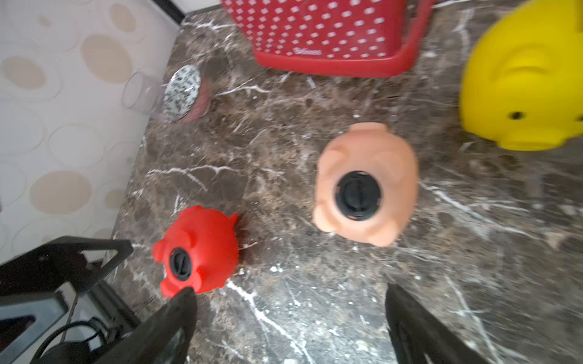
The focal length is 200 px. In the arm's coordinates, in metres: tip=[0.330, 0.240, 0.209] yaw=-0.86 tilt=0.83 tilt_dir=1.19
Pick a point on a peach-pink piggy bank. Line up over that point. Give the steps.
Peach-pink piggy bank: pixel (366, 186)
Spot straight below the gripper: (360, 259)
Offset right in the picture ≈ 0.025 m
Offset up in the picture ≈ 0.069 m
Picture right, in the arm's axes = (cos(yaw), sin(yaw)) = (cos(-0.86), sin(-0.86)) = (0.652, -0.758)
Picture up, in the arm's axes = (-sin(yaw), cos(yaw)) = (0.758, 0.652)
Move = offset right * picture right + offset up * picture up = 0.025 * (0.652, -0.758) + 0.069 * (0.758, 0.652) = (0.069, 0.026) m
New position = tip + move = (0.330, 0.240) + (0.069, 0.026) = (0.399, 0.266) m
Distance to move = sqrt(0.069^2 + 0.026^2) = 0.074 m
Lined up before moving (within 0.02 m)? 0.074 >= 0.02, so no
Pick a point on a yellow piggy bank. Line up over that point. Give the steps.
Yellow piggy bank: pixel (521, 88)
Spot straight below the gripper: (360, 259)
Offset right in the picture ≈ 0.143 m
Offset up in the picture ≈ 0.130 m
Picture right, in the arm's axes = (cos(yaw), sin(yaw)) = (cos(-0.86), sin(-0.86)) = (0.652, -0.758)
Picture up, in the arm's axes = (-sin(yaw), cos(yaw)) = (0.758, 0.652)
Move = offset right * picture right + offset up * picture up = 0.143 * (0.652, -0.758) + 0.130 * (0.758, 0.652) = (0.192, -0.024) m
New position = tip + move = (0.330, 0.240) + (0.192, -0.024) = (0.522, 0.216) m
Distance to move = sqrt(0.192^2 + (-0.024)^2) = 0.193 m
Lined up before moving (within 0.02 m)? 0.193 >= 0.02, so no
